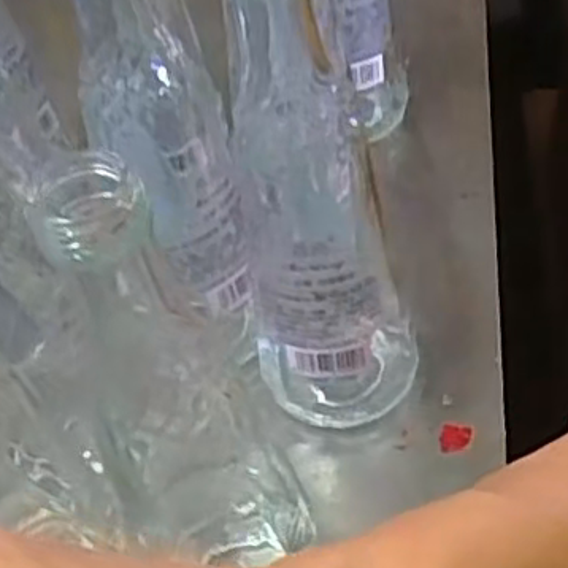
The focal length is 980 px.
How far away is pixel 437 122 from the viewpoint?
0.561m

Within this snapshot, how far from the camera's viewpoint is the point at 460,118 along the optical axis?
57.3cm

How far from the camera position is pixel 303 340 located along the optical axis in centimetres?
37.8

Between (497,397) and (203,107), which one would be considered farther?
(497,397)

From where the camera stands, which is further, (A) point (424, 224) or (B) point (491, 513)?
(A) point (424, 224)

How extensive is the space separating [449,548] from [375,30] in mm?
324

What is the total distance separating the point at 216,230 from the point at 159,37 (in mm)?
81

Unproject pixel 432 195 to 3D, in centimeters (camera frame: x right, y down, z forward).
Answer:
(7.7, -4.6, 50.8)

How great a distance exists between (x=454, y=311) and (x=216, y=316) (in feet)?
0.375

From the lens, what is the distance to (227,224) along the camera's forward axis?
0.391 meters

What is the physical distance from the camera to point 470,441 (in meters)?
0.411

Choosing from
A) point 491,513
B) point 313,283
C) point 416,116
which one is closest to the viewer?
point 491,513

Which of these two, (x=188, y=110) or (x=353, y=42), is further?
(x=353, y=42)

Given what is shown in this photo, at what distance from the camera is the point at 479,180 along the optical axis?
510 millimetres

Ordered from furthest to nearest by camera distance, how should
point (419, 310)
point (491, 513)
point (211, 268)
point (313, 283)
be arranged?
point (419, 310)
point (211, 268)
point (313, 283)
point (491, 513)

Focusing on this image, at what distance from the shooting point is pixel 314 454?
1.380 ft

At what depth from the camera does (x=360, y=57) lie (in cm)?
49.6

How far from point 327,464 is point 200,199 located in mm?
127

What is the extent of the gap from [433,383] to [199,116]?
160 mm

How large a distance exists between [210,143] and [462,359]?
0.155m

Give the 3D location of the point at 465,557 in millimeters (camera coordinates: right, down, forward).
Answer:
(43, 65, 228)

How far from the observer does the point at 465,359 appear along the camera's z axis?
1.440 ft

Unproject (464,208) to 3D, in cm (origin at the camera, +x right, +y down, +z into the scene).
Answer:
(9.3, -3.9, 50.2)
